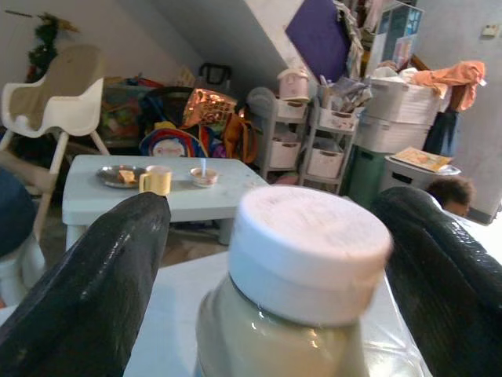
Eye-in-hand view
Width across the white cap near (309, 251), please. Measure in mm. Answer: 33 millimetres.
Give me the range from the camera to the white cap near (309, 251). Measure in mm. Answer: 63 millimetres.
